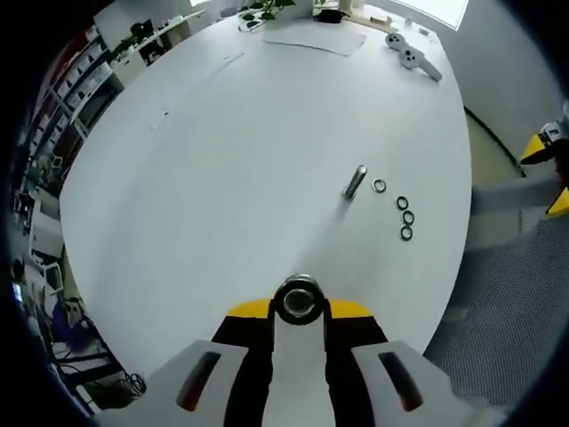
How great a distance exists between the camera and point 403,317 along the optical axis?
0.173m

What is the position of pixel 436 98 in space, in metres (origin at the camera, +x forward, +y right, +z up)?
(0.277, 0.327, 0.274)

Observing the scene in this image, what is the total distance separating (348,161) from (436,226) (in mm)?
149

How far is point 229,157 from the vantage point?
239 millimetres

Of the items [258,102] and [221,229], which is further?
[258,102]

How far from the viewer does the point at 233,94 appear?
0.920ft

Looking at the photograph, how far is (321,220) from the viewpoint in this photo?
8.24 inches

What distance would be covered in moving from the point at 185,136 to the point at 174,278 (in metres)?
0.227

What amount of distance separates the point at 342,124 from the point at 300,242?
0.180 m

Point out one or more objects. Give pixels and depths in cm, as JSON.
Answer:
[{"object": "washer", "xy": [299, 300], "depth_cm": 12.2}, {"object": "white table", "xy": [231, 159], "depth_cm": 23.7}]

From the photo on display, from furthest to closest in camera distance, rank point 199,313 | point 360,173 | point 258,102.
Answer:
point 258,102 → point 199,313 → point 360,173

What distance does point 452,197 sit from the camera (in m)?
0.210

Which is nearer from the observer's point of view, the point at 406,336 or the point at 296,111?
the point at 406,336

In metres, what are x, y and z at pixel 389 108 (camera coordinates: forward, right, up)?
(0.258, 0.163, 0.186)

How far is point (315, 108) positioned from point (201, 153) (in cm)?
18.7

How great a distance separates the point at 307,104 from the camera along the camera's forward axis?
0.858ft

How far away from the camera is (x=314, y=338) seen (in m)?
0.173

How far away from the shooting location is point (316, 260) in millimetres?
198
